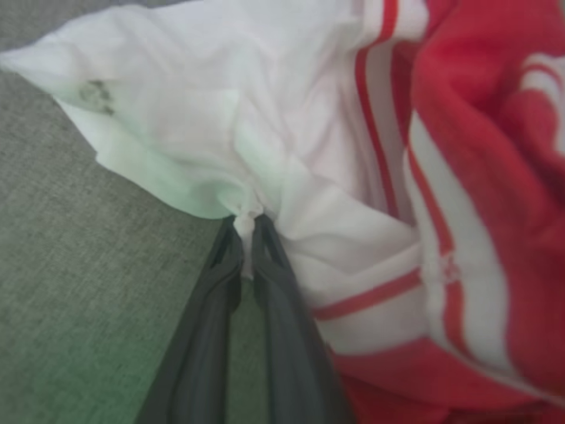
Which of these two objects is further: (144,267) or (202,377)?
(144,267)

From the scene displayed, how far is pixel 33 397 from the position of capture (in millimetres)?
78

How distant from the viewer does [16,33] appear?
0.270 ft

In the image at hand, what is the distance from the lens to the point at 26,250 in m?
0.080

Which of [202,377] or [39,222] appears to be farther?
[39,222]

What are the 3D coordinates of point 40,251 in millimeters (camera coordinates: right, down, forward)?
(-73, 12, 80)

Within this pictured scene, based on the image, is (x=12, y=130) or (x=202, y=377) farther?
(x=12, y=130)

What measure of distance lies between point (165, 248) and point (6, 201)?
51mm

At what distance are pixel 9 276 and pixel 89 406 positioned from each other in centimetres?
4.6

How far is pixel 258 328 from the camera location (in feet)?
0.306

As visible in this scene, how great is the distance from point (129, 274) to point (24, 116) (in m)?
0.060

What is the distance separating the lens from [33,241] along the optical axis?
8.0 cm

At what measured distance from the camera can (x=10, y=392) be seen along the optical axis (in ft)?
0.252

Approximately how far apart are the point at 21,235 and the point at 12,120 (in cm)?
3.7

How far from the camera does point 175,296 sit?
3.43 inches

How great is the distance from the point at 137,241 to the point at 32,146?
0.147ft

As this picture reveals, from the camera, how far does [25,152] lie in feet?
0.265

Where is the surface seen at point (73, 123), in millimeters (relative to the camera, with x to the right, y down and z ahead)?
(-66, -28, 84)

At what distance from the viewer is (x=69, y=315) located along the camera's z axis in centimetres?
8.1

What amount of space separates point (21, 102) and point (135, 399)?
100mm

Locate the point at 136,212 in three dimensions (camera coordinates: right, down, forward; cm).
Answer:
(-4.6, 0.0, 8.6)
